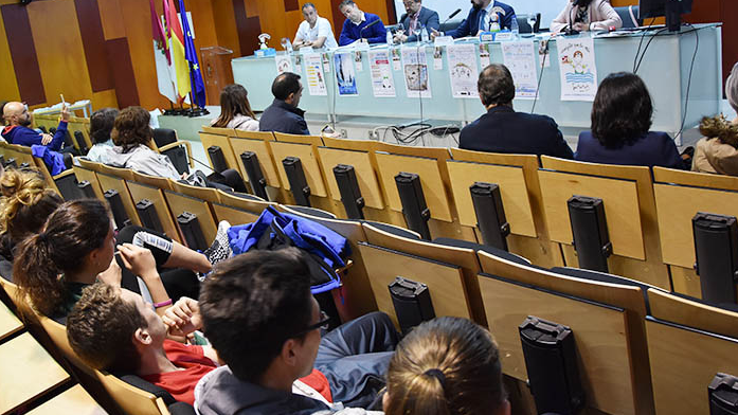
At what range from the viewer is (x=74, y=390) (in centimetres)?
201

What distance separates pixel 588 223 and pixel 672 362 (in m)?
1.14

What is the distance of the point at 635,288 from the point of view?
1.66 metres

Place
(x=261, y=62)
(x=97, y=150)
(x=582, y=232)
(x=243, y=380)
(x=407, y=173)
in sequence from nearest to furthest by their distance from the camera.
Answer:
(x=243, y=380) → (x=582, y=232) → (x=407, y=173) → (x=97, y=150) → (x=261, y=62)

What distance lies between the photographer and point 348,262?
2.51m

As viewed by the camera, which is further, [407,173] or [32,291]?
[407,173]

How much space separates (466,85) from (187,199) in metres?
3.43

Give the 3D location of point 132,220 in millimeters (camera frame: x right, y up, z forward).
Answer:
(-1614, -90, 4427)

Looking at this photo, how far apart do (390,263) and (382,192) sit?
1566 mm

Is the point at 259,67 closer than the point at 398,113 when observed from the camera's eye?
No

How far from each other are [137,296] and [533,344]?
1121 mm

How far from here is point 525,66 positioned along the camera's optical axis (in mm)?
5681

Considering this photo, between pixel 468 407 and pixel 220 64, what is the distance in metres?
9.31

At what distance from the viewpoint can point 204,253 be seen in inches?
130

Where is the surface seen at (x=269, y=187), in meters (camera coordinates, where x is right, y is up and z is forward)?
(-0.74, 0.14, 4.83)

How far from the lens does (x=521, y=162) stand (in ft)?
10.0

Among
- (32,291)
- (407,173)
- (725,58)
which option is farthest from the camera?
(725,58)

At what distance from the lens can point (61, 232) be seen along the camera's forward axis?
2.25 m

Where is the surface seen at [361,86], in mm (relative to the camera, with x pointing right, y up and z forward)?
(-84, 1335, 7242)

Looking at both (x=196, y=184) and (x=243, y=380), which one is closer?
(x=243, y=380)

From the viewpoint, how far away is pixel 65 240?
7.32 feet

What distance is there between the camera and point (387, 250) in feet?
7.57

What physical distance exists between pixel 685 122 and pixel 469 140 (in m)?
2.33
